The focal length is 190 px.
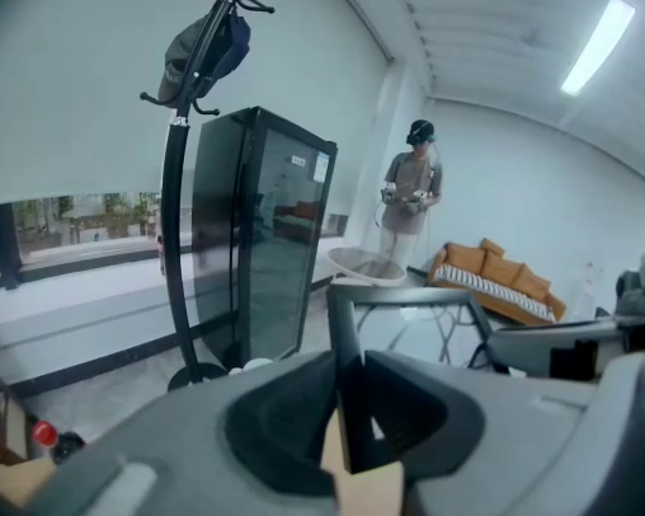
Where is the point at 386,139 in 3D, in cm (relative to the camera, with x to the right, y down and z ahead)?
(59.0, -113.3, 158.3)

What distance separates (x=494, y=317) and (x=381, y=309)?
2548mm

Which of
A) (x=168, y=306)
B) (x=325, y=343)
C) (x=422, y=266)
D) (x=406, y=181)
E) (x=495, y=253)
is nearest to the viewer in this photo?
(x=168, y=306)

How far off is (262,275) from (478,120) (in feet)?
9.790

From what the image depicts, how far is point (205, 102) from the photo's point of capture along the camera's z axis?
63.9 centimetres

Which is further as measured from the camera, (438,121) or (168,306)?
(438,121)

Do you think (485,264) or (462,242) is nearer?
(485,264)

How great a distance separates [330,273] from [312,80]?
1.500 metres

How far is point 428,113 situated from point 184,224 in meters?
2.963

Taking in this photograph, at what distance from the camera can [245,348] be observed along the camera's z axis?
64.4 cm

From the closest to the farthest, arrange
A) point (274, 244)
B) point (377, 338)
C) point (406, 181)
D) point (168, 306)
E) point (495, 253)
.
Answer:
1. point (377, 338)
2. point (274, 244)
3. point (168, 306)
4. point (406, 181)
5. point (495, 253)

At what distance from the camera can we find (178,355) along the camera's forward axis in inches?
30.34

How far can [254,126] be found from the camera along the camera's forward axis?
16.08 inches

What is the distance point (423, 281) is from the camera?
2.328 metres

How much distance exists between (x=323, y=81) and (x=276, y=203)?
111.4 cm

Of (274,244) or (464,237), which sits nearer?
(274,244)

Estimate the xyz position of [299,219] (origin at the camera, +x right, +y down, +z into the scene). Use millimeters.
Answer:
(-82, -135, 660)

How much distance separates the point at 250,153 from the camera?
1.420 feet

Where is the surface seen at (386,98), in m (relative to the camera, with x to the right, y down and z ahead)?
(0.595, -1.569, 1.487)

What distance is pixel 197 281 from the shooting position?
75.7 cm

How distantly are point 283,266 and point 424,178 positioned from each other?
122.0 centimetres

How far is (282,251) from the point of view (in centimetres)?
65.1

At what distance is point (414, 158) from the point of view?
1.253 m
